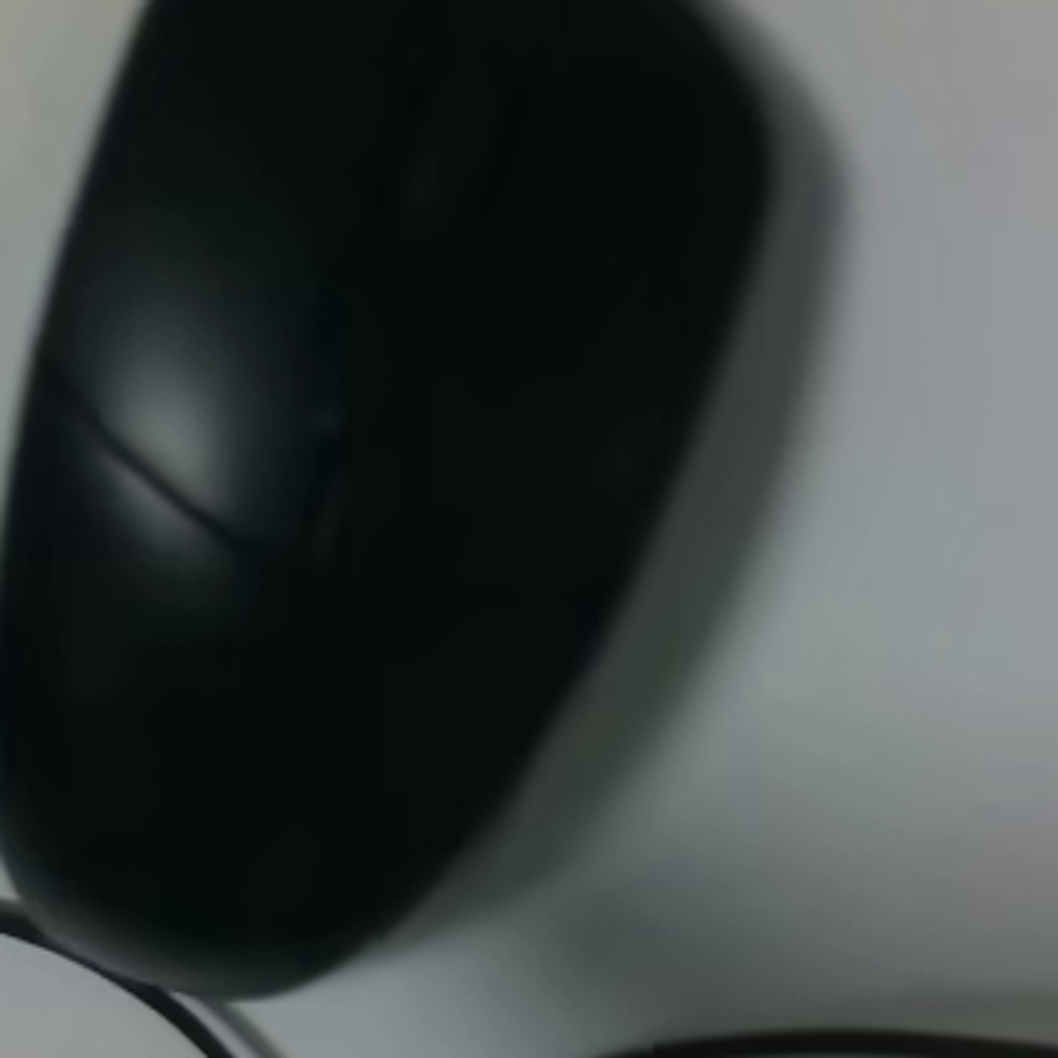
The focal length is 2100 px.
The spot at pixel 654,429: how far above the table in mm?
29 millimetres
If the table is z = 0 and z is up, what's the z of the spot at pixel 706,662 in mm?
0 millimetres
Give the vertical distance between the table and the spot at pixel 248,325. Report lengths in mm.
36 millimetres
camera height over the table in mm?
212 millimetres
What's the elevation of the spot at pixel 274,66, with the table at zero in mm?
29 millimetres
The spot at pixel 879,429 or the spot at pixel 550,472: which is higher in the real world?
the spot at pixel 550,472
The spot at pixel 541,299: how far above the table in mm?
33 millimetres
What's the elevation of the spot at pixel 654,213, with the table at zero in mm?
28 millimetres
